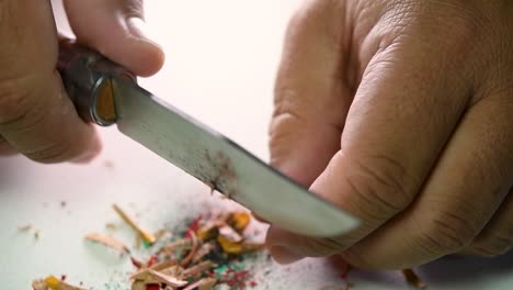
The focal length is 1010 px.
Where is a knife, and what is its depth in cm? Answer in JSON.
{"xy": [193, 145], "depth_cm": 27.7}
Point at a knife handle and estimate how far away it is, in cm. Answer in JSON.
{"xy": [90, 81], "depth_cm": 28.1}
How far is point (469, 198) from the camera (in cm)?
28.1
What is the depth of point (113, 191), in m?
0.352
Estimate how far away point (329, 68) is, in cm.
31.7
